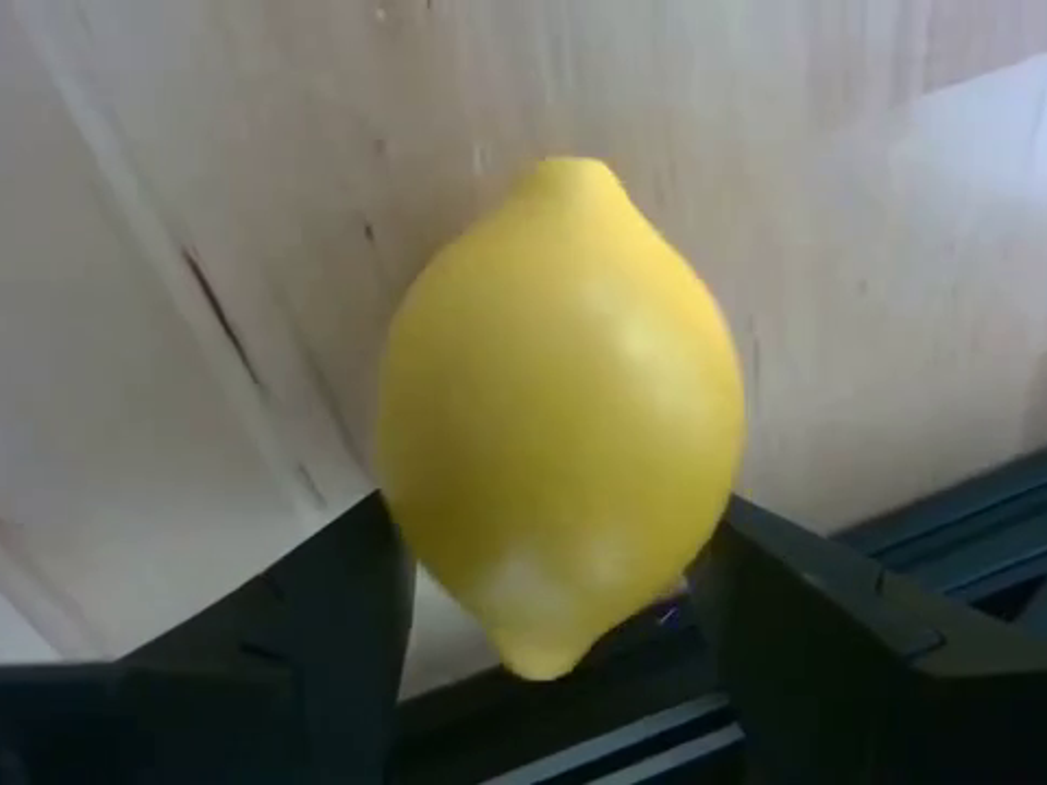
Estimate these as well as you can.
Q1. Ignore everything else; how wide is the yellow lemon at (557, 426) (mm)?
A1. About 47 millimetres

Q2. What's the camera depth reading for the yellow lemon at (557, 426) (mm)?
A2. About 73 millimetres

